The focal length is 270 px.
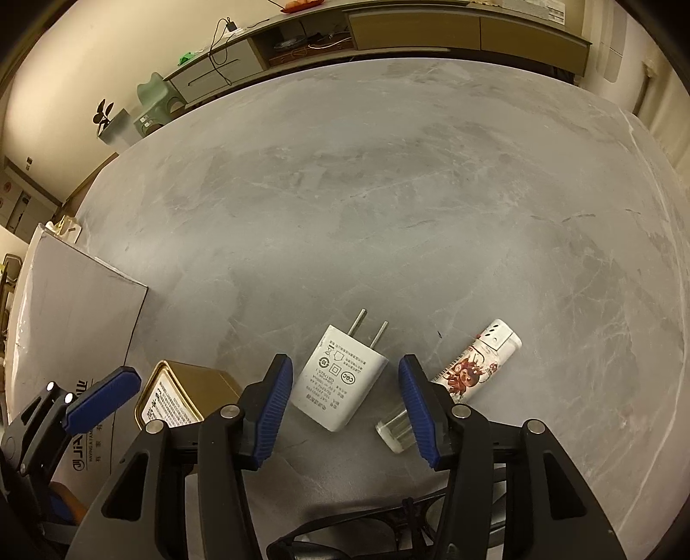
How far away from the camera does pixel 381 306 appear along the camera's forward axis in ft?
0.463

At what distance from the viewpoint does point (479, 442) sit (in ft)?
0.199

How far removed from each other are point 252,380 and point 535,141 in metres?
0.281

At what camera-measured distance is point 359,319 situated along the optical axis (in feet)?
0.462

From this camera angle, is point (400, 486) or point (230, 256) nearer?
point (400, 486)

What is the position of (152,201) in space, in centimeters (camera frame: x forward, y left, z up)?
(25.4, 24.1, 11.3)

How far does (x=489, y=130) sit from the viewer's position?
0.166m

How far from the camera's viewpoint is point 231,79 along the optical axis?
1006 millimetres

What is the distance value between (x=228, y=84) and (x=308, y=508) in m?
1.701

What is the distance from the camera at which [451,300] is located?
0.133 m

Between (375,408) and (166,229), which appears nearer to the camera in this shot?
(375,408)

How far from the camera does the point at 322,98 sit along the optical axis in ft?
0.762

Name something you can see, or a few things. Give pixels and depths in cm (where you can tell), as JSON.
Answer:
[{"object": "white plug charger", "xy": [341, 384], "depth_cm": 11.4}, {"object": "white lighter", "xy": [475, 366], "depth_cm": 10.9}, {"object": "white cardboard box", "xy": [78, 310]}, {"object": "tin", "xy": [186, 396], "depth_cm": 9.7}]

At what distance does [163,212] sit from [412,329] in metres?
0.279

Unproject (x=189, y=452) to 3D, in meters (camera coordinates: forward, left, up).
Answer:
(0.061, 0.049, -0.050)

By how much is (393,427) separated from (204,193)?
0.829 feet

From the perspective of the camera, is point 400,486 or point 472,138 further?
point 472,138

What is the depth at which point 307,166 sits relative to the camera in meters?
0.194
